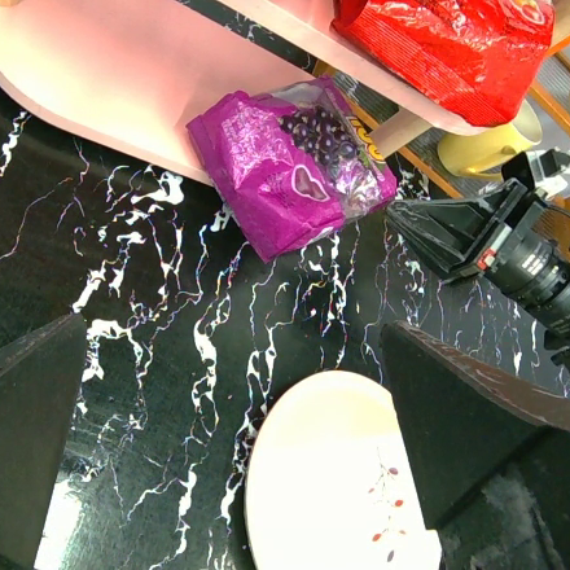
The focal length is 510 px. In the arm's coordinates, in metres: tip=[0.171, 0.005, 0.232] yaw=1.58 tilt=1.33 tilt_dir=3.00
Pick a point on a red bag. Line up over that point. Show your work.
Red bag: pixel (456, 18)
Spot straight below the gripper: (61, 413)
Error right in the image ≈ 0.122 m
Error up in the image ≈ 0.188 m
Image right, in the arm's axes = (cos(yaw), sin(yaw)) = (cos(1.58), sin(1.58)) = (-0.009, 1.000)
Image up, in the arm's axes = (-sin(yaw), cos(yaw)) = (-1.000, -0.009)
Move = error right · image right + error up · image up = 0.122 · (-0.009, 1.000) + 0.188 · (-1.000, -0.009) = (-0.189, 0.120) m
New position = tip + move = (0.171, 0.005) + (-0.189, 0.120) = (-0.018, 0.125) m
Distance to move = √((-0.189)² + 0.120²) = 0.224 m
Already lined up (within 0.02 m)? 0.224 ≥ 0.02, so no
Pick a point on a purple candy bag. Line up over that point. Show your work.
Purple candy bag: pixel (286, 158)
Spot straight below the gripper: (61, 413)
Error right in the image ≈ 0.120 m
Error up in the image ≈ 0.189 m
Image right, in the arm's axes = (cos(yaw), sin(yaw)) = (cos(1.58), sin(1.58)) = (-0.009, 1.000)
Image up, in the arm's axes = (-sin(yaw), cos(yaw)) = (-1.000, -0.009)
Move = error right · image right + error up · image up = 0.120 · (-0.009, 1.000) + 0.189 · (-1.000, -0.009) = (-0.190, 0.118) m
New position = tip + move = (0.171, 0.005) + (-0.190, 0.118) = (-0.019, 0.123) m
Distance to move = √((-0.190)² + 0.118²) = 0.224 m
Already lined up (within 0.02 m)? 0.224 ≥ 0.02, so no
